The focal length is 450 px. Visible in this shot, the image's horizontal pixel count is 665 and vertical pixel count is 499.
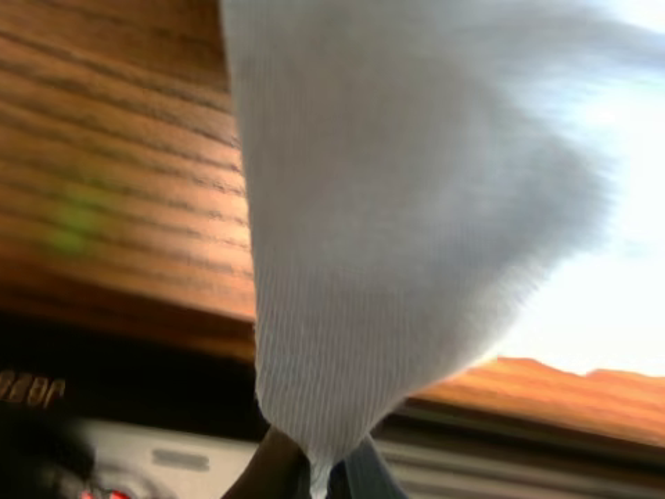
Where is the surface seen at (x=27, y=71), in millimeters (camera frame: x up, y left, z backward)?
(32, 56, -80)

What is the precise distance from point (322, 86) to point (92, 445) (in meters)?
0.113

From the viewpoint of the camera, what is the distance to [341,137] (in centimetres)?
9.0

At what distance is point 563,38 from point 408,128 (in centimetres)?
3.0

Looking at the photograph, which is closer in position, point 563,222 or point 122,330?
point 563,222

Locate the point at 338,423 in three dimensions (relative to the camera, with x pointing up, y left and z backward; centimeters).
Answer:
(-2.9, -0.1, -7.6)

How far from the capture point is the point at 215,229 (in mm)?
106

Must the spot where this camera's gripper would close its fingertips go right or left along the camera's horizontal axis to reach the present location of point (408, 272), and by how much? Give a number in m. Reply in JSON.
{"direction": "right", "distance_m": 0.022}

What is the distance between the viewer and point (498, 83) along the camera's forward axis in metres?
0.083

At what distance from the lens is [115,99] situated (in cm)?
8.4

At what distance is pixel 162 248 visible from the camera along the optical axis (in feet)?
0.360

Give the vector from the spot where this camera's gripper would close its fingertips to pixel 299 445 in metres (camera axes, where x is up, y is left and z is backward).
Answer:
(0.004, 0.002, 0.027)

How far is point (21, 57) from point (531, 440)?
0.192 meters

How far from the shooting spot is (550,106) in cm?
8.7

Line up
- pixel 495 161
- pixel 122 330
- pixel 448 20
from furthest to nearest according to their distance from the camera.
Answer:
pixel 122 330 → pixel 495 161 → pixel 448 20

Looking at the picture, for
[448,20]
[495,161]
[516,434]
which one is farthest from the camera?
[516,434]

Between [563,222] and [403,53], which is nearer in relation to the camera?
[403,53]

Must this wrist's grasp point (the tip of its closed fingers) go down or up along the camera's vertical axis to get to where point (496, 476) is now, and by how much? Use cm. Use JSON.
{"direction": "down", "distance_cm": 4.9}

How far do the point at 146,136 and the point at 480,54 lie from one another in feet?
0.213

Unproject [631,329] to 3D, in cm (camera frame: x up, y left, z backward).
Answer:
(-2.3, -8.7, -13.2)

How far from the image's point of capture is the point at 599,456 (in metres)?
0.177

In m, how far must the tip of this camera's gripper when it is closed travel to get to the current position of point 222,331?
0.049

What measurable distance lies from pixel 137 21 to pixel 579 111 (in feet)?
0.269

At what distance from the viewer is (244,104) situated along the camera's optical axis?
0.085 m

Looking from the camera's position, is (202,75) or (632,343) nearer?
(202,75)

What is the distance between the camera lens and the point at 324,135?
9.0 cm

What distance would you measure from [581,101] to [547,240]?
35mm
